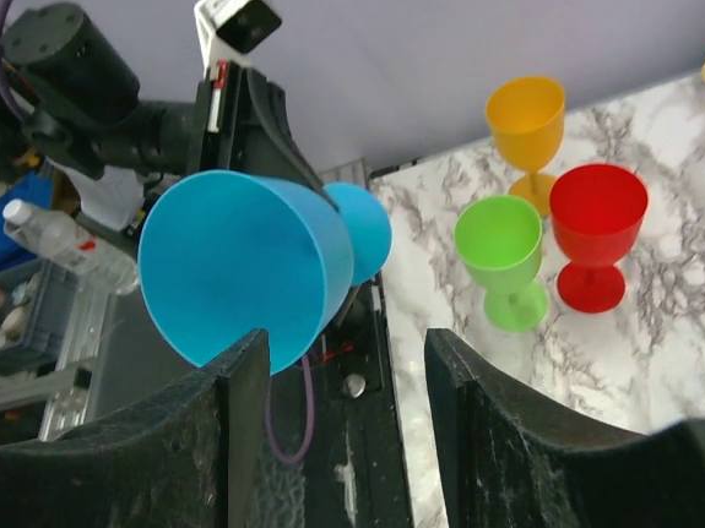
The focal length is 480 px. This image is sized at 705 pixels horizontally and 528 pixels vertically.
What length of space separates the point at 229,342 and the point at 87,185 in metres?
0.378

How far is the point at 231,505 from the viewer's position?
0.100 metres

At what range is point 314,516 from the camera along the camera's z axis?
21.49 inches

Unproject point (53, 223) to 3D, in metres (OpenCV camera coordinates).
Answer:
(-0.448, -0.060, 0.734)

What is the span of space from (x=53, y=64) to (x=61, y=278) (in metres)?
2.091

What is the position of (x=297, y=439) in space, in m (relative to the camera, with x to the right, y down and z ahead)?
(-0.069, 0.220, 0.602)

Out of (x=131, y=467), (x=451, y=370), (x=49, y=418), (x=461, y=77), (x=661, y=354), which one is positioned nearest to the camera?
(x=131, y=467)

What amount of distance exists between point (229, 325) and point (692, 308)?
1.651 feet

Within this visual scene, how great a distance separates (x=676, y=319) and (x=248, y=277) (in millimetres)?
479

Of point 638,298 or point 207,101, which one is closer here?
point 207,101

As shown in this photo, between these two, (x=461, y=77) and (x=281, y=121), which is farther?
(x=461, y=77)

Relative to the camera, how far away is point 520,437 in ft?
0.211

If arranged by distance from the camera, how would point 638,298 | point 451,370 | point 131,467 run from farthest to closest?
point 638,298 > point 451,370 > point 131,467

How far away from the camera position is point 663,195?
576 mm

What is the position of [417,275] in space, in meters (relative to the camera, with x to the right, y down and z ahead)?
(0.089, 0.015, 0.656)

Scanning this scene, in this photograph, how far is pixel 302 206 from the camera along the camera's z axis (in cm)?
18.8

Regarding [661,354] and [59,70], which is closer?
[59,70]

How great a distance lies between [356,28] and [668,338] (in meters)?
0.512

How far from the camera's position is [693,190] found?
565 mm

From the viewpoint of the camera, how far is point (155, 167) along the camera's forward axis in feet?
1.251

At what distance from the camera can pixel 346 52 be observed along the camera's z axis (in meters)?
0.635

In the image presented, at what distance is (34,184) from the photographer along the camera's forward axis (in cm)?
221.3

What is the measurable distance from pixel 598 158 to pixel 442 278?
0.266 metres
